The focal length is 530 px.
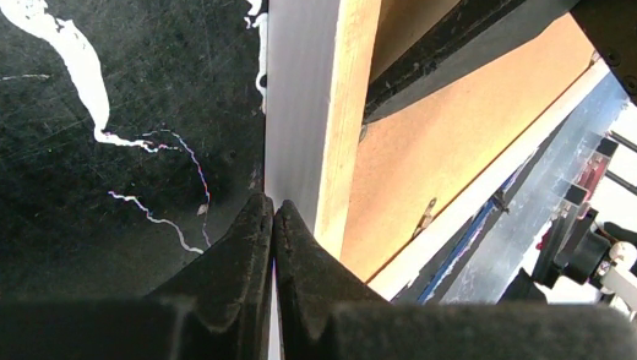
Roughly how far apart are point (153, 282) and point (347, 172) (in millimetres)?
59

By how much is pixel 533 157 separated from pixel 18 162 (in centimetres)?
44.4

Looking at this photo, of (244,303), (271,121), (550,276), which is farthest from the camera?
(550,276)

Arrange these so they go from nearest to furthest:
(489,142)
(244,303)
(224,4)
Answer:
(244,303), (224,4), (489,142)

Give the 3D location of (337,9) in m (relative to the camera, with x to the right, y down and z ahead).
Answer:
(0.004, -0.035, 0.108)

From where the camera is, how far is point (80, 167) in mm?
100

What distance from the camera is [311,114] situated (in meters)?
0.128

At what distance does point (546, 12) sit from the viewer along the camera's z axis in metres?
0.140

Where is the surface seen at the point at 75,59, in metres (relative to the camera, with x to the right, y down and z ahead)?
(-0.042, -0.021, 0.088)

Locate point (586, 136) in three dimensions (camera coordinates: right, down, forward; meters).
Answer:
(0.346, -0.058, 0.708)

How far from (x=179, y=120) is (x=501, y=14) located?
77mm

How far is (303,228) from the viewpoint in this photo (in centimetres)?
11.8

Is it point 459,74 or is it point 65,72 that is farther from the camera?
point 459,74

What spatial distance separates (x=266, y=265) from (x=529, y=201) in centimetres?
53.6

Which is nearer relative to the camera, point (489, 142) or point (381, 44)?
point (381, 44)

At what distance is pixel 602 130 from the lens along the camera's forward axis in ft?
2.774

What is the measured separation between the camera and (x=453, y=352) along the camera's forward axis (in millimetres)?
33

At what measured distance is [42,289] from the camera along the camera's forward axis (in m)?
0.108

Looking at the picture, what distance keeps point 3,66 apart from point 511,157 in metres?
0.305

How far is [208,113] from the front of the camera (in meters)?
0.122

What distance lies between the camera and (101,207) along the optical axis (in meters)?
0.110

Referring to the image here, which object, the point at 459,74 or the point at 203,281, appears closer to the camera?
the point at 203,281

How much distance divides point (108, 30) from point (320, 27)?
0.045 meters
